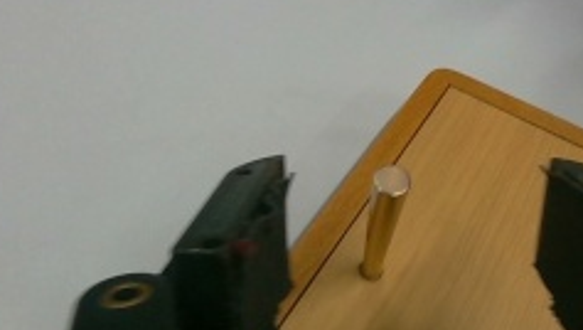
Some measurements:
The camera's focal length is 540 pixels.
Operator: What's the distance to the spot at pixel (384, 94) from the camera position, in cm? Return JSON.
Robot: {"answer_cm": 20.9}
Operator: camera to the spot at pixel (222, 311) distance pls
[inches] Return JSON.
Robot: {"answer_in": 2.8}
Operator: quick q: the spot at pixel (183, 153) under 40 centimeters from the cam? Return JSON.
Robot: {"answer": true}
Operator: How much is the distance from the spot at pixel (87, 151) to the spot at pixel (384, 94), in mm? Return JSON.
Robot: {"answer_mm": 109}
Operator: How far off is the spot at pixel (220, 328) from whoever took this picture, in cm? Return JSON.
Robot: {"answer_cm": 7.1}
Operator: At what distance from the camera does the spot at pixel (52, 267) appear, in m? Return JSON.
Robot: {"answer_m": 0.165}
